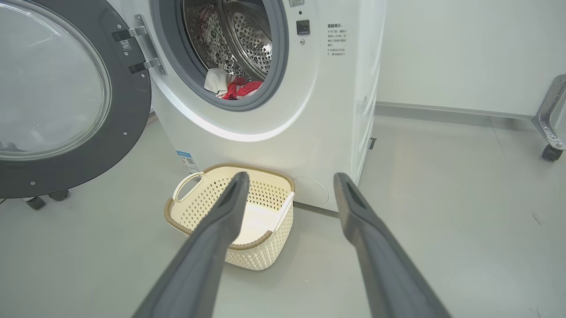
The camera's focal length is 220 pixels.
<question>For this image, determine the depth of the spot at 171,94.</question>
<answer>It's 57.3 centimetres away.</answer>
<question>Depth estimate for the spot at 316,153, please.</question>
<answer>Roughly 48.7 centimetres from the viewpoint.</answer>
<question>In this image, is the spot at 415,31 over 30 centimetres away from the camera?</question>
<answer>Yes.</answer>
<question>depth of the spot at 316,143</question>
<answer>47.1 centimetres.</answer>
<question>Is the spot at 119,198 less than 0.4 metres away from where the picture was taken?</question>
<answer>No.</answer>
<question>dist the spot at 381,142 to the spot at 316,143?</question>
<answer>About 51.3 centimetres.</answer>
